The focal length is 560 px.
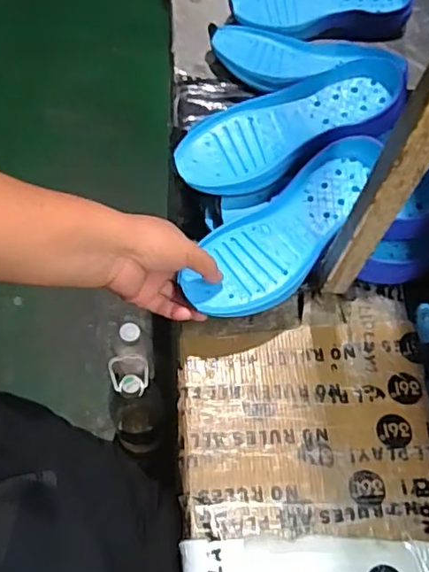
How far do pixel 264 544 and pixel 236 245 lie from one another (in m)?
0.28

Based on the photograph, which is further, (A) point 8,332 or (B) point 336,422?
(A) point 8,332

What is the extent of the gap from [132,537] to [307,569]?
154mm

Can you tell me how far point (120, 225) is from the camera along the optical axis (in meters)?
0.45

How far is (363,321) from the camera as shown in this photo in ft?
1.94

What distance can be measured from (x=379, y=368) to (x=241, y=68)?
15.71 inches

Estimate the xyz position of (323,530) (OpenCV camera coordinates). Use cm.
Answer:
(9.7, 21.9, 49.0)

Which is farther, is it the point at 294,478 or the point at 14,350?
the point at 14,350

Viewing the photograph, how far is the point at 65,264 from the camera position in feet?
1.42

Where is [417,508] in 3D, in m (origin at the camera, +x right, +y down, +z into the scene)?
(0.187, 0.205, 0.511)

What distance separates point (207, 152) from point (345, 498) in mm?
370

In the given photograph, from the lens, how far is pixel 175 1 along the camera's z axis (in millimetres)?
802

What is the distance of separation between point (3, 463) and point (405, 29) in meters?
0.77

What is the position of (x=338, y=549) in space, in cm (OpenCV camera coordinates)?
(10.9, 23.1, 48.0)

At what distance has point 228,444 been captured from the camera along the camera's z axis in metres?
0.52

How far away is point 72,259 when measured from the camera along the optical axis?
0.43m

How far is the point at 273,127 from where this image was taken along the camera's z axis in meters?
0.61

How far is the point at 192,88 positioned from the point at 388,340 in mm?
387

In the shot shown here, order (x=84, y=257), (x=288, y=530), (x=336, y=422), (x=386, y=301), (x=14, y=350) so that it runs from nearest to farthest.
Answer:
(x=84, y=257) → (x=288, y=530) → (x=336, y=422) → (x=386, y=301) → (x=14, y=350)

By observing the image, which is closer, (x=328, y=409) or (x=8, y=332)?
(x=328, y=409)

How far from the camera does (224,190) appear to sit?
58.0 cm

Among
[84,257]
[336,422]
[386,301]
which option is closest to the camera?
[84,257]

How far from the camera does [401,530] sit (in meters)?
0.50
